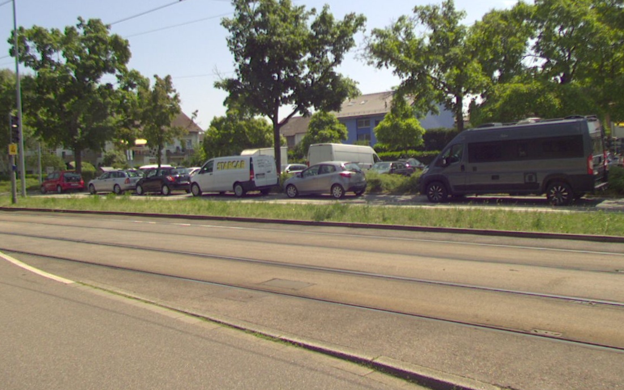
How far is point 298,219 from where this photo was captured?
13.8m

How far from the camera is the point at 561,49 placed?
38.5 m

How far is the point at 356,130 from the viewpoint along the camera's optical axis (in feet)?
232

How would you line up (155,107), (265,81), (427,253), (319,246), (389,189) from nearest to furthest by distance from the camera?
1. (427,253)
2. (319,246)
3. (389,189)
4. (265,81)
5. (155,107)

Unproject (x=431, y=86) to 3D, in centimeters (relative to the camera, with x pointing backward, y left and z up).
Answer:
(-2353, -498, 443)

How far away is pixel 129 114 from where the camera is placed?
132 ft

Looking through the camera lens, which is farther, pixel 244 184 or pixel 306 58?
pixel 306 58

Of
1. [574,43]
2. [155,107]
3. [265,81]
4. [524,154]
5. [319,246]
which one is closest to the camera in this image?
[319,246]

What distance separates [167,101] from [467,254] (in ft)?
97.5

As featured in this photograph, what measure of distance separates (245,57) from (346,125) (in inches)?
1787

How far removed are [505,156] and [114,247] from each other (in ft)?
41.0

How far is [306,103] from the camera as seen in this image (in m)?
27.7

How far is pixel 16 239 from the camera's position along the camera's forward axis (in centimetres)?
1300

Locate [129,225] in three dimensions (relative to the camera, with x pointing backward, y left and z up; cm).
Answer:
(-1540, 497, -80)

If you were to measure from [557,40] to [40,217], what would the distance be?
35.7 meters

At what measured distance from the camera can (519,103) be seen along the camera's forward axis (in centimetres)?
3769

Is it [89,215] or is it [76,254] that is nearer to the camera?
[76,254]

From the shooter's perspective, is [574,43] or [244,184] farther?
[574,43]

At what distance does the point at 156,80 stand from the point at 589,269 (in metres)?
31.7

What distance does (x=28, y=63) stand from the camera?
38921 mm

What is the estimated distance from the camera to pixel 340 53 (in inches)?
1090

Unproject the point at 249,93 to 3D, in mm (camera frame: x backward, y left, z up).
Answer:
(-28320, 3156, 4981)

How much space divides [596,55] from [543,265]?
35.2 metres
